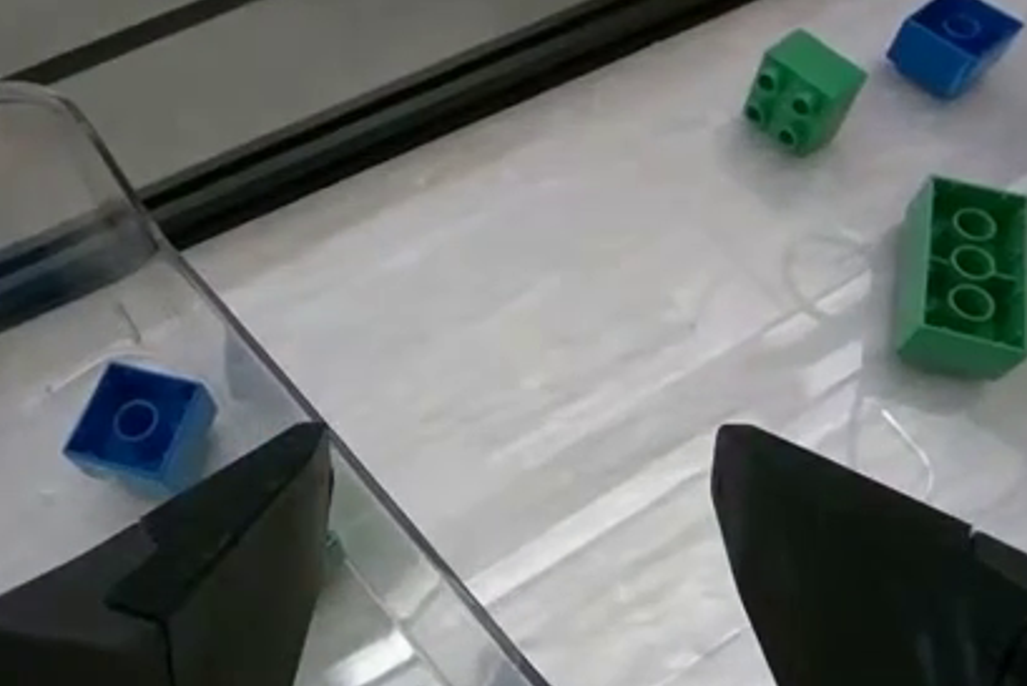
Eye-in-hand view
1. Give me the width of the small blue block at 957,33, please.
3.5 centimetres
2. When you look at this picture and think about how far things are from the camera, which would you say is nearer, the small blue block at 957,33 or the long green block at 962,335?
the long green block
